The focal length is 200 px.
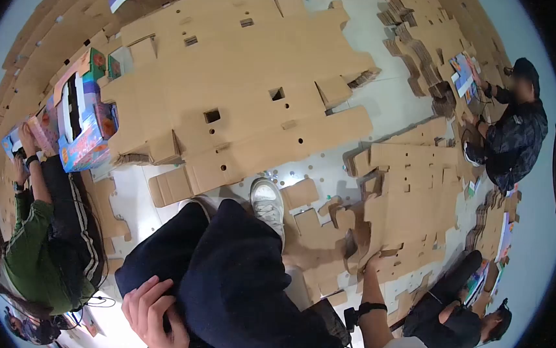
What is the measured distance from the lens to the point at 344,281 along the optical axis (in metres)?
0.735

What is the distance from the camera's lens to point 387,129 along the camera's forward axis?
0.726 meters

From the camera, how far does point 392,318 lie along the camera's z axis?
0.813 metres

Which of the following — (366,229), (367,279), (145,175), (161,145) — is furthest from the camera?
(366,229)

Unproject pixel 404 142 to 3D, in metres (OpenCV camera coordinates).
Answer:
(0.515, -0.121, 0.680)

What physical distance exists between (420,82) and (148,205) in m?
1.264

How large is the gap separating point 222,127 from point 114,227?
2.154 ft

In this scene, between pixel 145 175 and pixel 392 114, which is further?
pixel 392 114

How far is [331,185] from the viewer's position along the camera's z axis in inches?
27.35

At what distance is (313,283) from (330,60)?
31.60 inches

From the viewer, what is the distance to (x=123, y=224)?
60.7 cm

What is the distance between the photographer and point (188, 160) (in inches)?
18.25

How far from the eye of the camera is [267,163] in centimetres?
48.3

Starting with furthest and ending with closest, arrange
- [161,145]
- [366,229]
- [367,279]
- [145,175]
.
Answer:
[366,229]
[145,175]
[367,279]
[161,145]

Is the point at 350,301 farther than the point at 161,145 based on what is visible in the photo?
Yes

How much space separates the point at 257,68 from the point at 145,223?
671 mm

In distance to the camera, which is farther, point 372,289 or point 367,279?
point 367,279

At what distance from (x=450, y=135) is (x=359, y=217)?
73.1cm

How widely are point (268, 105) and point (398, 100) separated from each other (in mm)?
648

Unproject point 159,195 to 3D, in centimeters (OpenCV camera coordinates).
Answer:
(-29.7, 5.5, 43.5)

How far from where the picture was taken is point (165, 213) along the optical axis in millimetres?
639

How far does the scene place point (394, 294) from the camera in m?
0.780

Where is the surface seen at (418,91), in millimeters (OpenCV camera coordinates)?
(678, -383, 714)
